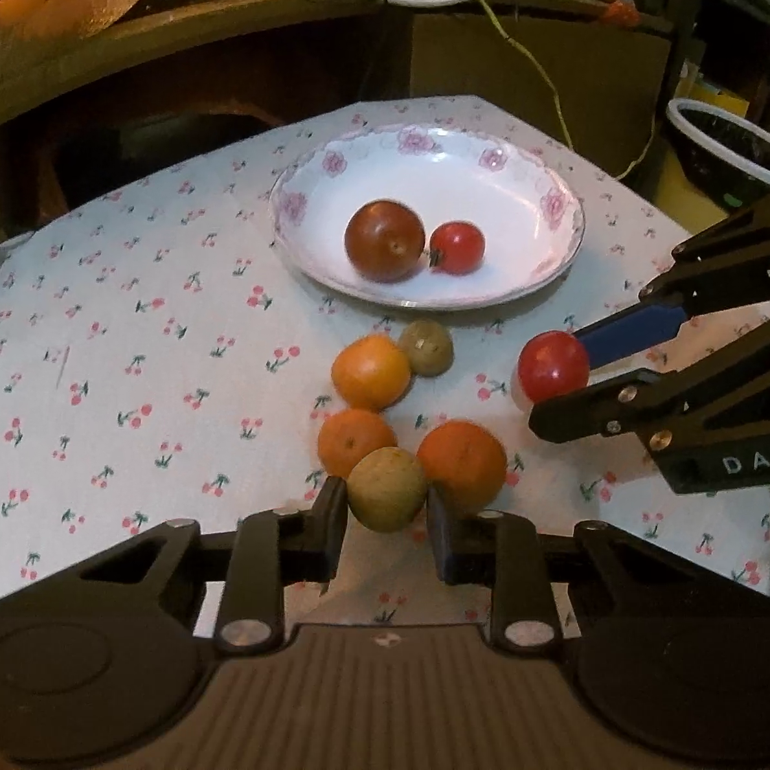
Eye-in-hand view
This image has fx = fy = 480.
what is distance of the oval red tomato at (552, 367) to the camera
=> 17.6 cm.
What's the spatial distance between the dark red tomato at (384, 241) and the small red tomato at (456, 246)?
=> 4.0 cm.
How far away from the viewer does the wooden shelf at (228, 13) sit?
=> 27.4 cm.
I'd like to know the distance between the wooden shelf and the white flowered plate at (486, 181).
=> 23.7 cm.
Which is nearer to us in this shot, the white flowered plate or the brownish-green fruit?
=> The brownish-green fruit.
